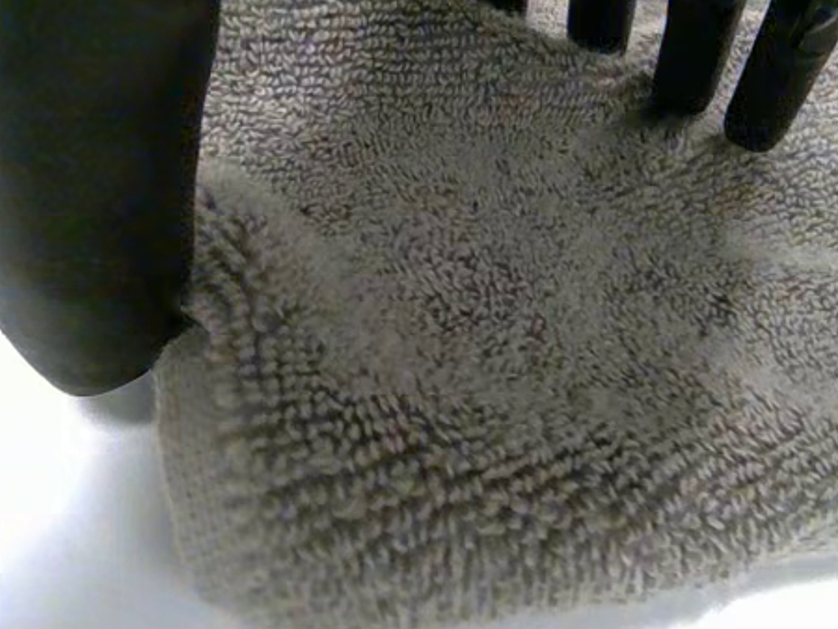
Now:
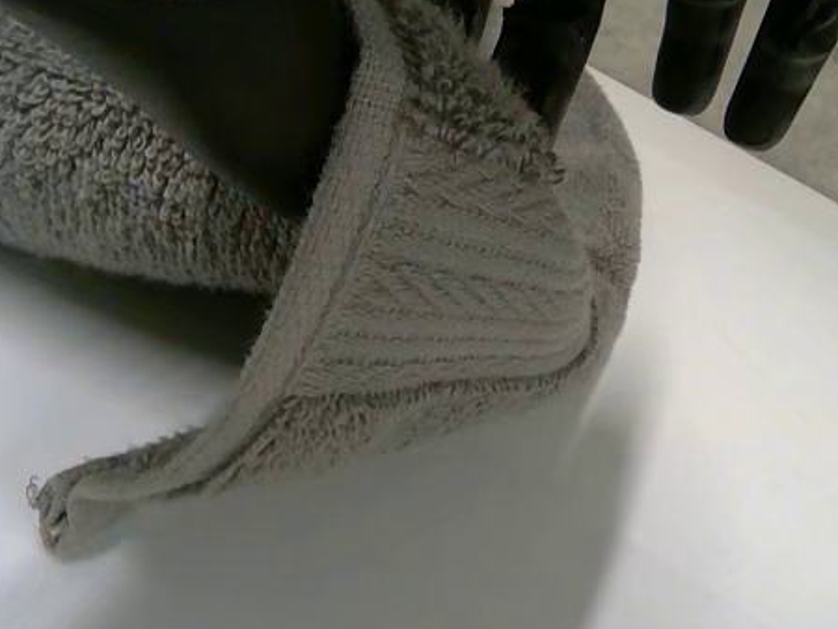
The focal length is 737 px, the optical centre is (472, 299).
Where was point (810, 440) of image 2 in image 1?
out of view
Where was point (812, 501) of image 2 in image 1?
out of view
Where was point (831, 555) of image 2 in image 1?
out of view
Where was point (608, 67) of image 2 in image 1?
out of view
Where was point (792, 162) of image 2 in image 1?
out of view
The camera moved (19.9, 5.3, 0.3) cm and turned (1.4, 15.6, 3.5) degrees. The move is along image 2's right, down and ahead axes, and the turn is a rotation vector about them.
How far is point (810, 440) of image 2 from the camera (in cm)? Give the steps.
Same point in image 1: out of view, so can't triangulate
Depth ≈ 25.6 cm
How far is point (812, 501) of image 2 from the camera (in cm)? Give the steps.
Same point in image 1: out of view, so can't triangulate
Depth ≈ 22.9 cm
